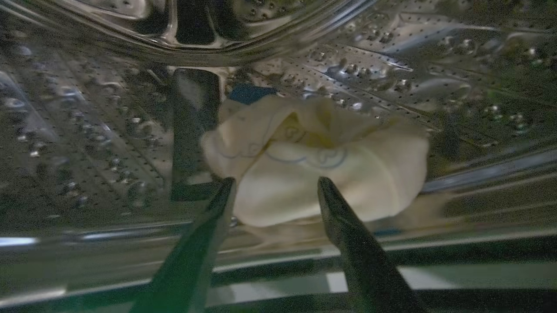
[request] What's the depth to pixel [103, 19]? [inches] Leave out the unit.
[reply] 10.6
[request] Report the depth value at pixel [82, 14]. [inches] Leave out the unit.
[reply] 10.1
[request] Range to pixel [126, 20]? [inches] Leave out the unit.
[reply] 11.0
[request] Please compute the straight-line distance between pixel [82, 14] and pixel [126, 20]. [inches] Leave out the unit.
[reply] 1.9
